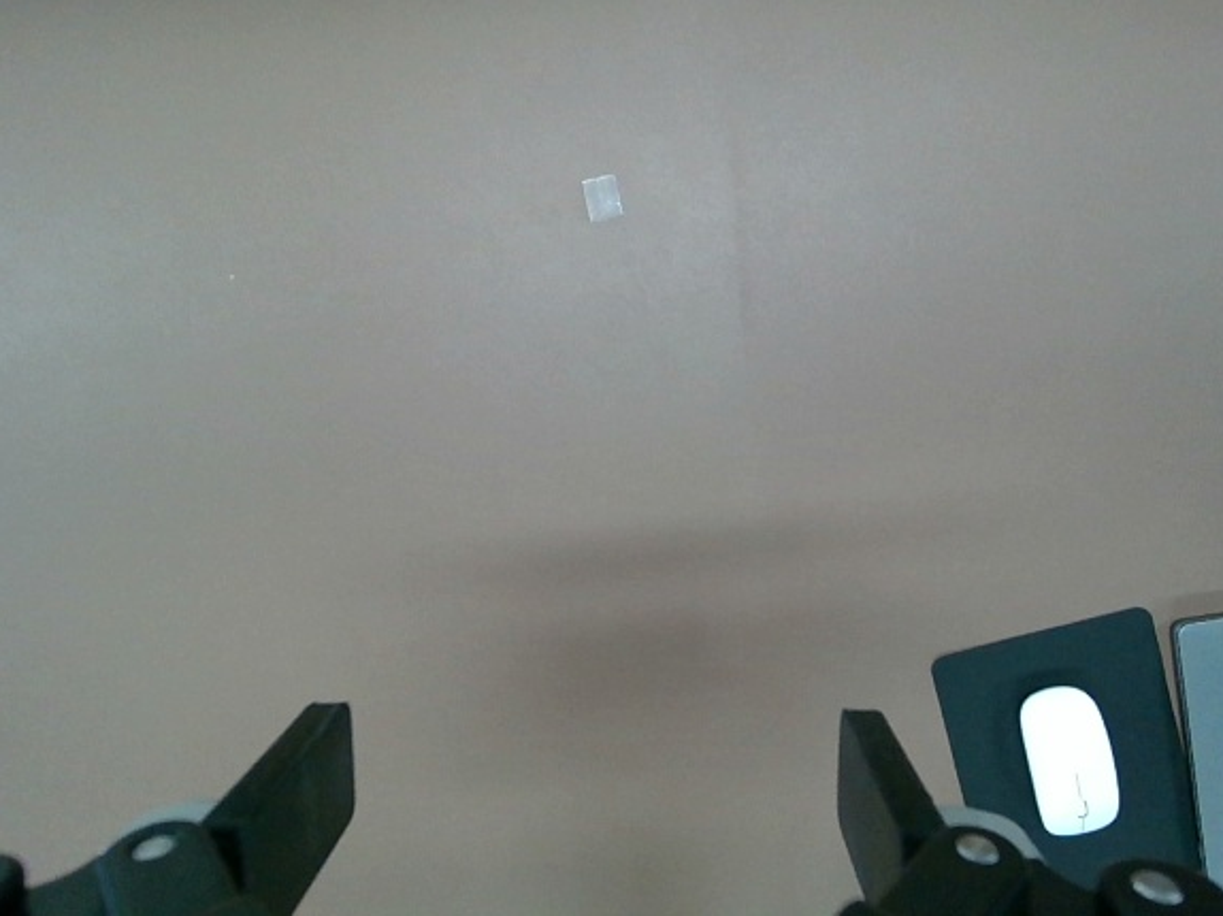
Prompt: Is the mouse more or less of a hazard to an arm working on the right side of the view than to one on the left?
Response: More.

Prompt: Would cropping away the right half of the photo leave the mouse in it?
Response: No.

